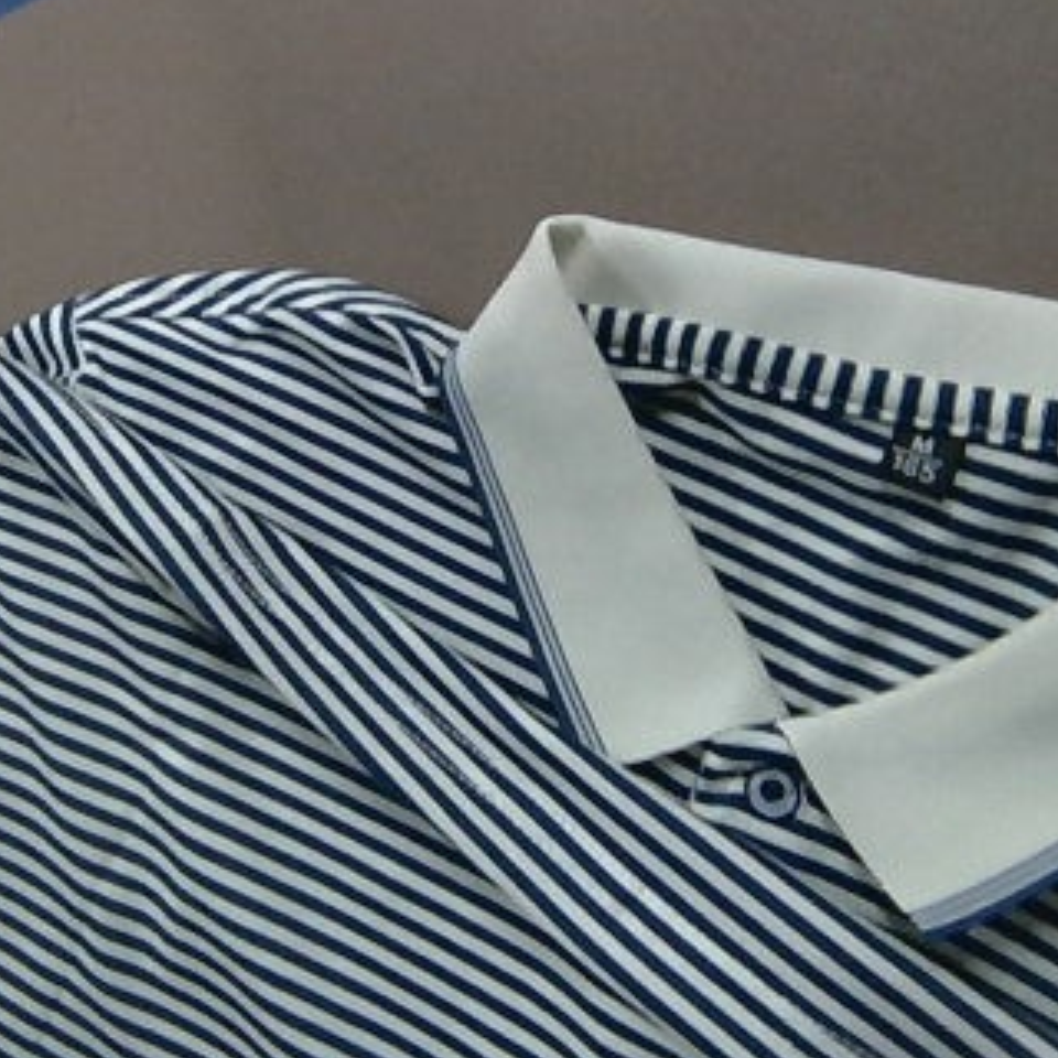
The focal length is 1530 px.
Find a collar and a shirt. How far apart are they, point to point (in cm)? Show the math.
Collar: at (1006, 765), depth: about 29.9 cm
Shirt: at (725, 722), depth: about 32.0 cm
Gap in the image plane: about 5.1 cm
Depth gap = 32.0 - 29.9 = 2.1 cm
Distance = sqrt(gap in the image plane^2 + depth gap^2) = sqrt(5.1^2 + 2.1^2) = 5.5 cm
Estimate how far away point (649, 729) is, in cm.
32.6
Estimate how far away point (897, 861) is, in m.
0.303
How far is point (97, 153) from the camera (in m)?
0.407
